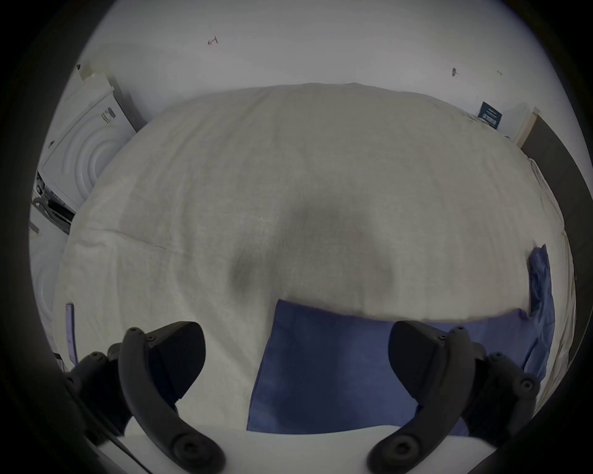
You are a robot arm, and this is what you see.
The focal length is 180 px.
Quick one: how much further out is the spot at pixel 249,103 than the spot at pixel 375,120?
Answer: About 9.2cm.
Work out how far the spot at pixel 166,194 is from the camera's viewpoint.
Answer: About 23.6cm.
At what distance from the camera does the spot at pixel 308,114 appear?
Answer: About 31.5cm.
camera to the spot at pixel 184,111 distance pls
Answer: About 46.1cm.
What depth does the camera see the spot at pixel 252,129 at?
Answer: About 30.1cm.
how far away is the spot at pixel 275,297 from the camera in this shot
Answer: About 15.7cm.
Next, the distance between the spot at pixel 252,129 and the spot at pixel 275,297.
Answer: About 31.6cm.
